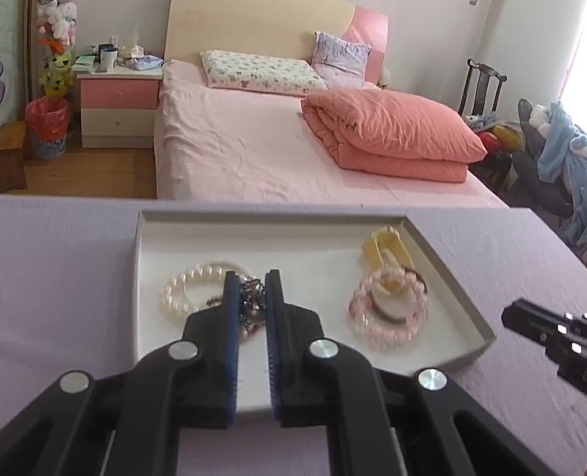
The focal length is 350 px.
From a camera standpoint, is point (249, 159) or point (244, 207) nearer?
point (244, 207)

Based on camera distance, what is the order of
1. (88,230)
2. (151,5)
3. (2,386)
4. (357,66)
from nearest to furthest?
1. (2,386)
2. (88,230)
3. (151,5)
4. (357,66)

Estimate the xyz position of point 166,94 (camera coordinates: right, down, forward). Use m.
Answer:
(-0.586, -0.665, 1.474)

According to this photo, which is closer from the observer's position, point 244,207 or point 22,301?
point 22,301

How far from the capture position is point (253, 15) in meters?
1.796

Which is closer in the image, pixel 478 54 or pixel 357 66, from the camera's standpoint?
pixel 357 66

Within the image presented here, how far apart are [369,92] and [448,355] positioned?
1302mm

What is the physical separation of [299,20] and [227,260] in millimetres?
2083

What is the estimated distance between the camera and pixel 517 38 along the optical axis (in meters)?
2.170

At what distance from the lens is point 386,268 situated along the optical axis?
0.360 meters

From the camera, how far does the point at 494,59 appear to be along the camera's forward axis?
244.3 centimetres

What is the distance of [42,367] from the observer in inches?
8.08

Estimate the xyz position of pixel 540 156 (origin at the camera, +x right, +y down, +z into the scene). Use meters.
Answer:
(1.467, -0.415, 1.661)

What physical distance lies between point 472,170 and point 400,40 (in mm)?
1116

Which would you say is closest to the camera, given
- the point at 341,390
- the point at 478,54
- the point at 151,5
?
the point at 341,390

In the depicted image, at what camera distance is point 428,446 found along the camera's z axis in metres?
0.057

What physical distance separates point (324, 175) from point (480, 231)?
2.414 feet

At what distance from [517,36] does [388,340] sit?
3.116 meters

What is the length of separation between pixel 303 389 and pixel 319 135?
1441mm

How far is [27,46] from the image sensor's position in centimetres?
136.6

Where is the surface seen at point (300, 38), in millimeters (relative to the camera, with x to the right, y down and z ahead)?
(73, -1258, 1983)

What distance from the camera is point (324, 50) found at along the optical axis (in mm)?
1981

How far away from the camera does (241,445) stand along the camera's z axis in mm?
216
